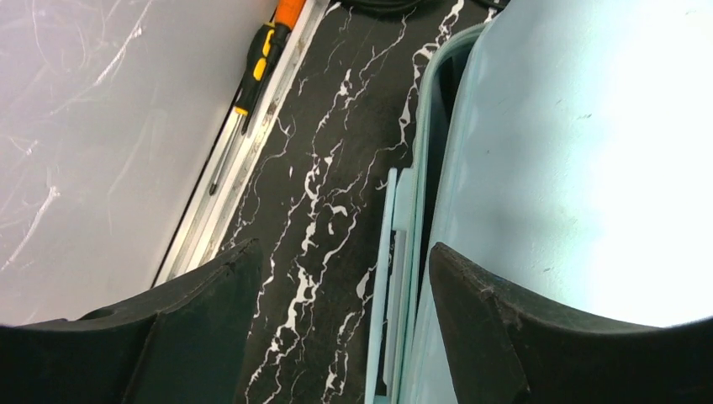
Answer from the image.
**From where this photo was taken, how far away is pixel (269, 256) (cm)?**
36.6 cm

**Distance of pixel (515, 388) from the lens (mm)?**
74 mm

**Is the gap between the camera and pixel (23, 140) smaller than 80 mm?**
no

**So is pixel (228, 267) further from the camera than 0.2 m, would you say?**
no

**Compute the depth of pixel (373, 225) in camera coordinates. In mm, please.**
357 mm

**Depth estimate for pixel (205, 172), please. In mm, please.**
422 mm

